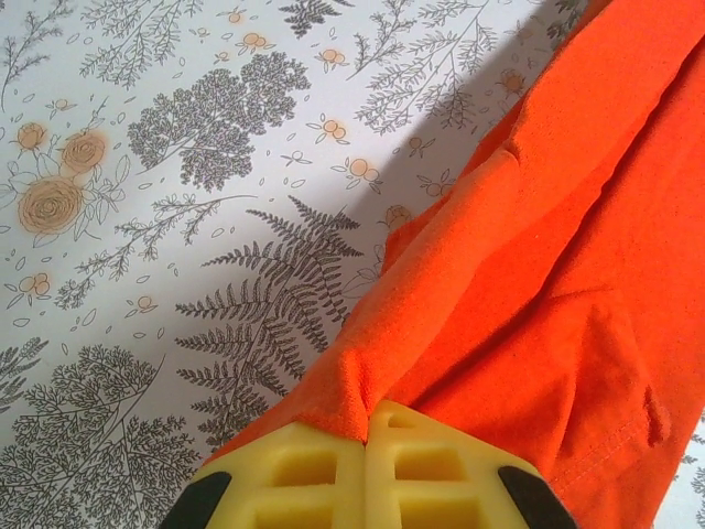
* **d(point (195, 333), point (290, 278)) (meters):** 0.063
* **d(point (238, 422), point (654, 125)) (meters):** 0.314
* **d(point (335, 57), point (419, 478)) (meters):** 0.304
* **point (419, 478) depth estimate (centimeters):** 7.3
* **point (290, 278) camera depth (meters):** 0.259
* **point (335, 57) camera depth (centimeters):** 31.1
